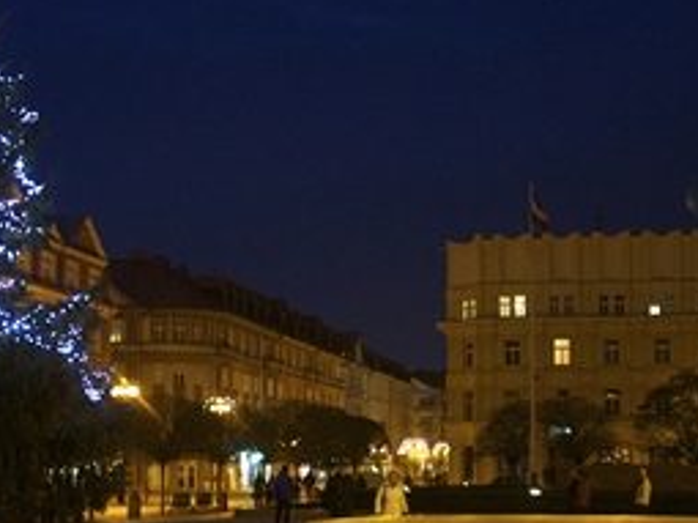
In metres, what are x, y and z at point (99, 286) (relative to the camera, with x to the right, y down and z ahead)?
(-4.34, 0.44, 28.96)

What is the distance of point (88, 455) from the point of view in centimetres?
2746

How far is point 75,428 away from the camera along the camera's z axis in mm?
26982

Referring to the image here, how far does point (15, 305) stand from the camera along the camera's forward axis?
27.6m

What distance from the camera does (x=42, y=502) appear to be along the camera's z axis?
88.2 feet

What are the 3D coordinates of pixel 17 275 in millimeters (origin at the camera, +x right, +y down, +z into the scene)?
(-5533, 236, 27816)

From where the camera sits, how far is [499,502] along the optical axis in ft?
163

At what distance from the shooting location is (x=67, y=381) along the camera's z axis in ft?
87.9

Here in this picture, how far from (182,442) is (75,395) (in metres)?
43.4

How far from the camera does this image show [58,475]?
2710cm

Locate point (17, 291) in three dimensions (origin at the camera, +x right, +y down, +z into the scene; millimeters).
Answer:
(-5514, 509, 27709)

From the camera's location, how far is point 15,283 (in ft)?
90.9

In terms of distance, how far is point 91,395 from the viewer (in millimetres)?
27437
